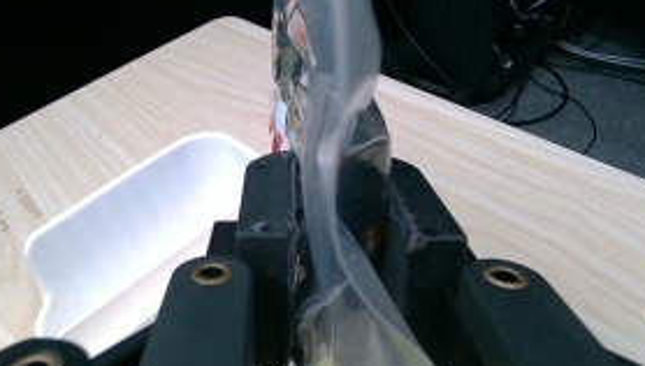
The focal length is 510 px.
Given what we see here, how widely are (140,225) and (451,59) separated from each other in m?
1.29

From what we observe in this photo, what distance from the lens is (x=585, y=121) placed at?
1.39 metres

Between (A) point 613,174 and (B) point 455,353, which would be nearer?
(B) point 455,353

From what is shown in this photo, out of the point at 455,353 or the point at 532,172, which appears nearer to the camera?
the point at 455,353

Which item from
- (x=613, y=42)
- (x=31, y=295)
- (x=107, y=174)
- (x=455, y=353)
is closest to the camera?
(x=455, y=353)

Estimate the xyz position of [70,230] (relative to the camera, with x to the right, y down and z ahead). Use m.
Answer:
(-0.134, 0.025, 0.258)

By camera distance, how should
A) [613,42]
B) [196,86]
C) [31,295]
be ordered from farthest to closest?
[613,42], [196,86], [31,295]

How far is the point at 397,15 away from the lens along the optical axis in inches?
57.43

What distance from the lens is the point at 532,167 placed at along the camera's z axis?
14.65 inches

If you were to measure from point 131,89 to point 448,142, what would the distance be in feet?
1.08

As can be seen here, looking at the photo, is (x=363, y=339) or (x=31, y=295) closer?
(x=363, y=339)

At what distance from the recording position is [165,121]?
465mm

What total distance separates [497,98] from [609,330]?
1308 mm

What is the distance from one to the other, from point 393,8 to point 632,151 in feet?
2.35

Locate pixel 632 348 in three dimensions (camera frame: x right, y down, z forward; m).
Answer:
(0.156, 0.084, 0.274)

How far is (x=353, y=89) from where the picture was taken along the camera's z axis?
0.08 metres

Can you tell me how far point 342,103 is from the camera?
7.8cm

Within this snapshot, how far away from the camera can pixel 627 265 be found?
1.013 feet

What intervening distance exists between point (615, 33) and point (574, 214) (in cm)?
151.1

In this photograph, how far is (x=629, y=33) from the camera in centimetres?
151.6

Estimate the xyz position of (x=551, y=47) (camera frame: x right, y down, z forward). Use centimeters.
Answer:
(69.0, -41.5, 157.5)

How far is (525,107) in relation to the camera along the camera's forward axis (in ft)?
4.80

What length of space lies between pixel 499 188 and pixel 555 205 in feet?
0.12
